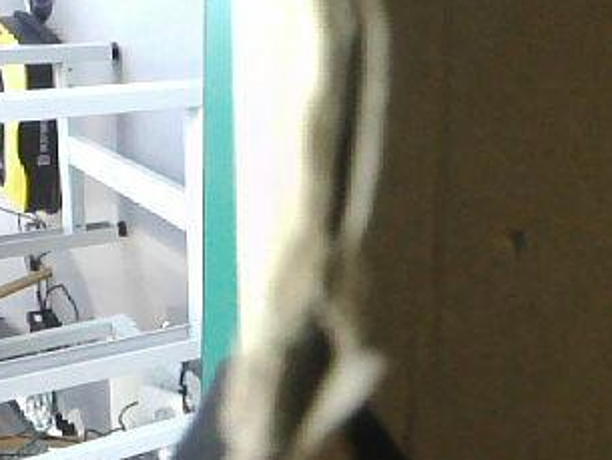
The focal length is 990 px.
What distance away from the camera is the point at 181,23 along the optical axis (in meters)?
2.586

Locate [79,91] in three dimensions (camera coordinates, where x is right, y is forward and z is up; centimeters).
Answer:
(-47.6, 205.6, 29.1)

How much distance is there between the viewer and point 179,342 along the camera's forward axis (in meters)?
2.386

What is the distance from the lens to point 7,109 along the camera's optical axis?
6.434ft

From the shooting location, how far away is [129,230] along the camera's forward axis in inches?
126.33

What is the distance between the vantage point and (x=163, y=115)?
104.47 inches

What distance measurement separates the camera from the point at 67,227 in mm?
3396

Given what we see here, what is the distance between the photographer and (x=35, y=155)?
3478 millimetres

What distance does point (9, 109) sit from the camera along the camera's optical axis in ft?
6.445

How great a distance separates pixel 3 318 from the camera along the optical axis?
3721 millimetres
